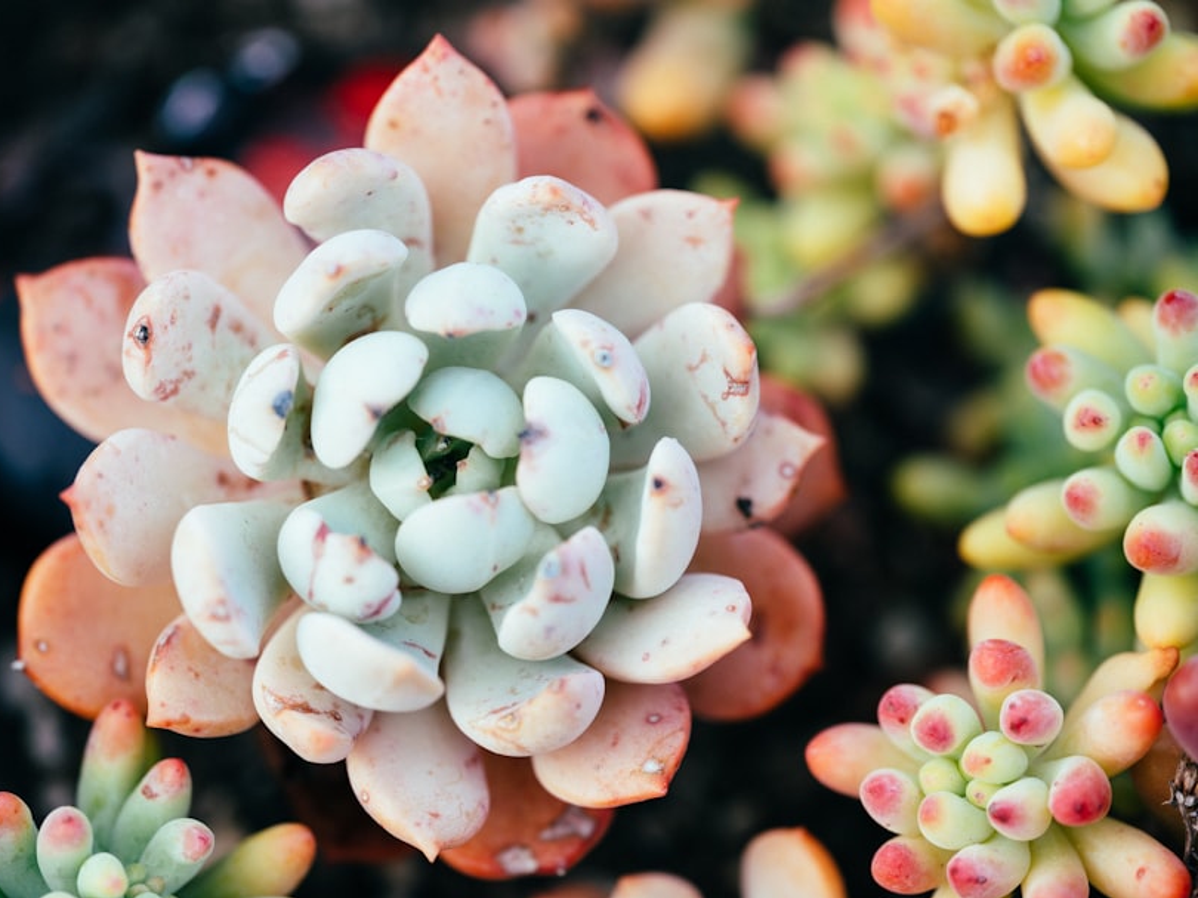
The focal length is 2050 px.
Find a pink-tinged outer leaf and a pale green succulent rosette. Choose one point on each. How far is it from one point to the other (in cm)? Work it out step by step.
Pink-tinged outer leaf: at (445, 139), depth: about 26.4 cm
Pale green succulent rosette: at (440, 459), depth: about 25.2 cm
Offset across the image: about 4.1 cm
Depth offset = 26.4 - 25.2 = 1.2 cm
Straight-line distance = sqrt(offset across the image^2 + depth offset^2) = sqrt(4.1^2 + 1.2^2) = 4.3 cm
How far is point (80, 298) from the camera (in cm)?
26.7
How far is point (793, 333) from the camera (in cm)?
34.0
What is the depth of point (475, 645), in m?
0.251
